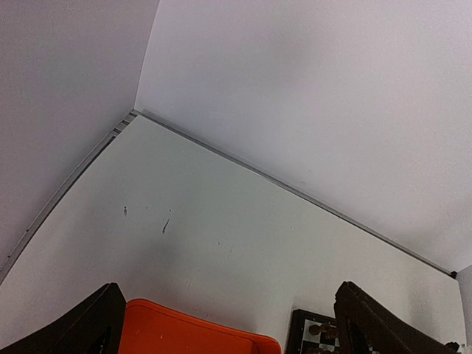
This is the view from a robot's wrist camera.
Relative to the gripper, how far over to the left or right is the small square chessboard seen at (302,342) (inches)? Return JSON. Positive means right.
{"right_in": 4.1}

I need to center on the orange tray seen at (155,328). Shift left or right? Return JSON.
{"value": "left"}

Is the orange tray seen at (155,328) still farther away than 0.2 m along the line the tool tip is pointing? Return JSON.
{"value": false}

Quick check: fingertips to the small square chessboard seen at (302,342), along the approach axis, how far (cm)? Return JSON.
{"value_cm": 9.9}

